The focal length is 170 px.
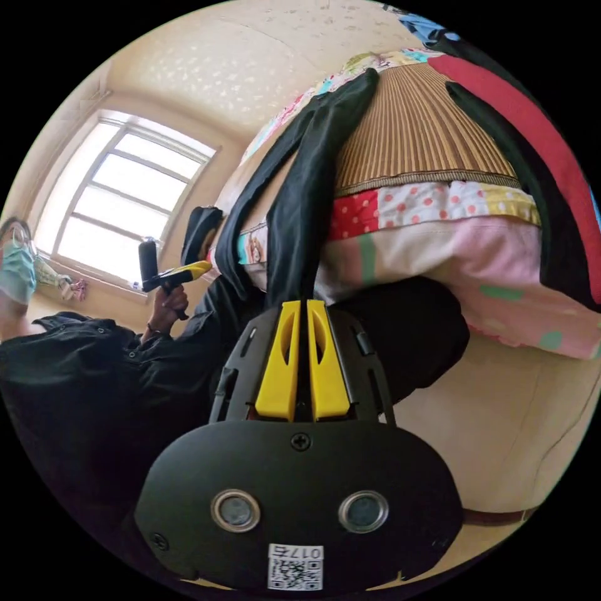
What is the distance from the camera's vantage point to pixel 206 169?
1409 mm

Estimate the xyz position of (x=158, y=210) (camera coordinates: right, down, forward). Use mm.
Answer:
(-1507, -1030, 1338)

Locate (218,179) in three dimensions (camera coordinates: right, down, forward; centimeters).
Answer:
(-88.5, -140.5, 151.9)

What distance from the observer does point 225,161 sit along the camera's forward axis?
4.855 feet

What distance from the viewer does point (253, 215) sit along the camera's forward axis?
41.4 cm

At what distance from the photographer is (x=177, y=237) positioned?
1.456 metres

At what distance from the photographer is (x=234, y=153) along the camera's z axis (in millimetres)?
1503

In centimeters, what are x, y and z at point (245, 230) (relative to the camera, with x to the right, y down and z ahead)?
(-13.8, -19.8, 42.2)

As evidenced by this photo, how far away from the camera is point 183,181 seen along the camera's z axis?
142.5 cm

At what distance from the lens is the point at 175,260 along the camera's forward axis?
4.913 feet

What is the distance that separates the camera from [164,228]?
4.583ft

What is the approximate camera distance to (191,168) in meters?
1.439
